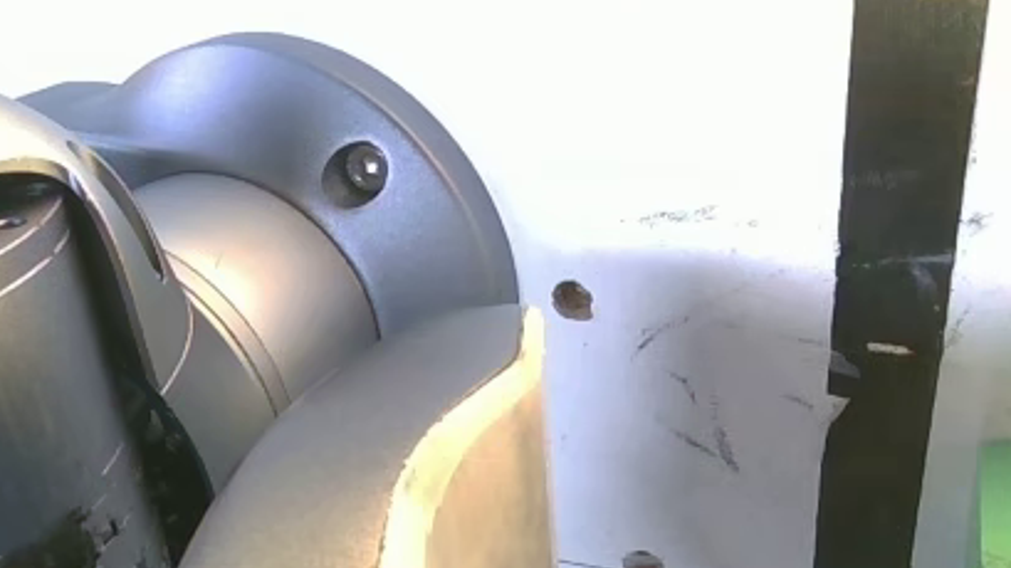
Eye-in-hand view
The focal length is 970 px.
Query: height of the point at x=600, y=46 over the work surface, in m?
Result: 0.000
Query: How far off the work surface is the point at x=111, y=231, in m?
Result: 0.079
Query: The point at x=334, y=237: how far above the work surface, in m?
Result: 0.022
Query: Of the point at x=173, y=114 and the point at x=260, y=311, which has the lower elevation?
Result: point at x=173, y=114
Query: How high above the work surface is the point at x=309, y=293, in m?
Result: 0.037
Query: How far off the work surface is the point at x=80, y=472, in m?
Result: 0.098
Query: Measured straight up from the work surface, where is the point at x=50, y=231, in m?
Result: 0.090
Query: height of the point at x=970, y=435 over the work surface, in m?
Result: 0.000
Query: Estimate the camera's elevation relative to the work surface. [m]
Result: 0.174
